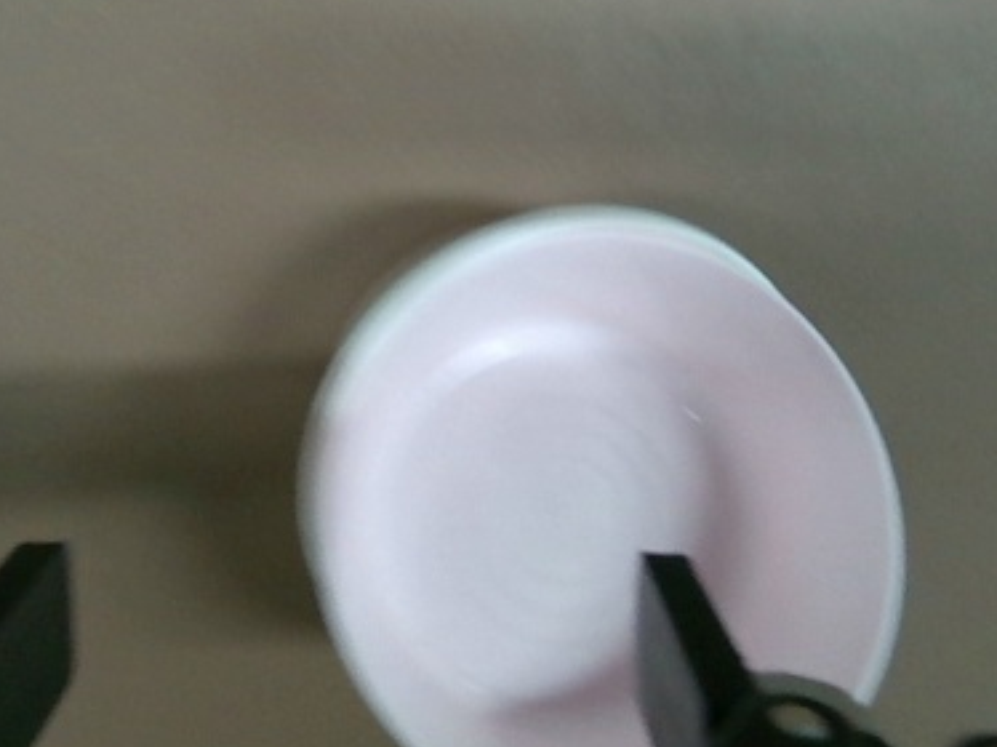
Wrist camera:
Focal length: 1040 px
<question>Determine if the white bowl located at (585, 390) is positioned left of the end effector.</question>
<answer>No.</answer>
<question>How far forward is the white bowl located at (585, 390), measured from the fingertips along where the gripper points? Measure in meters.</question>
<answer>Around 0.079 meters.</answer>
